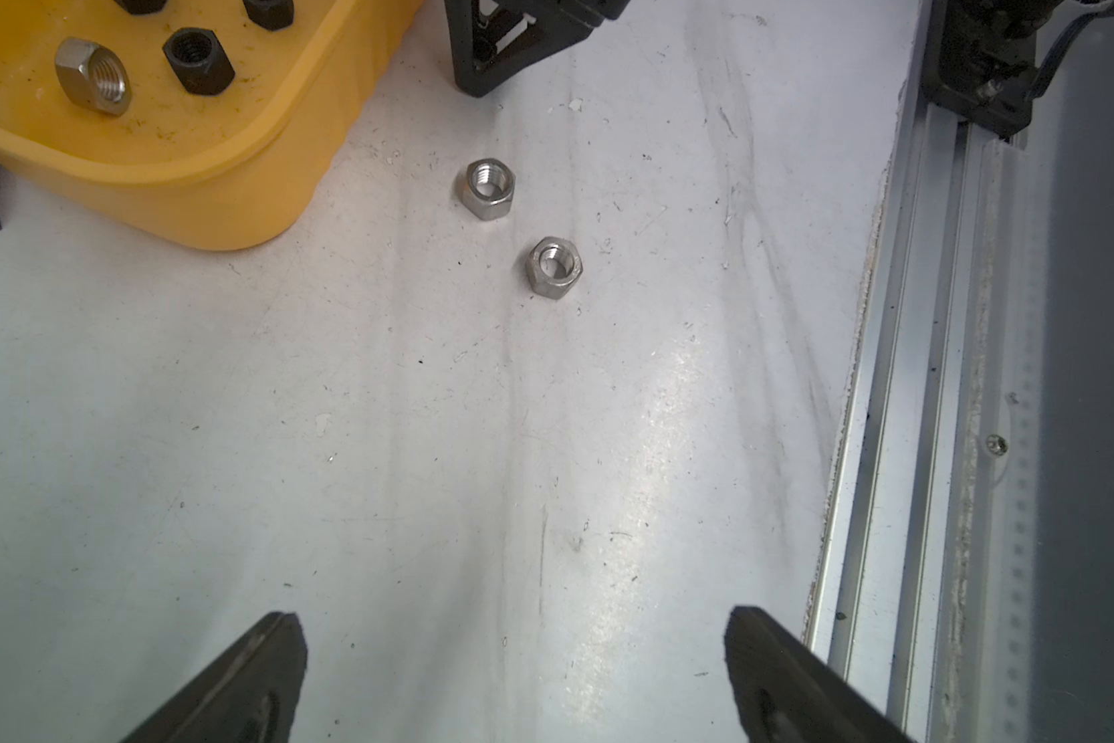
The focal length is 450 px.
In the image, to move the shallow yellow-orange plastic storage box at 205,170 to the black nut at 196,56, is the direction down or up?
up
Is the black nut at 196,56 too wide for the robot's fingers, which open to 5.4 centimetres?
No.
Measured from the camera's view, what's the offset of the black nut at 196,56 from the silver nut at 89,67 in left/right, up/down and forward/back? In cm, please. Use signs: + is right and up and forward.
[2.6, 2.0, 2.5]
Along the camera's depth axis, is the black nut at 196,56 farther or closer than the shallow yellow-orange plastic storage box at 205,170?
farther
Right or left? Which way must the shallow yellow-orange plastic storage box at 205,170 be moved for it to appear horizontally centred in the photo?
right
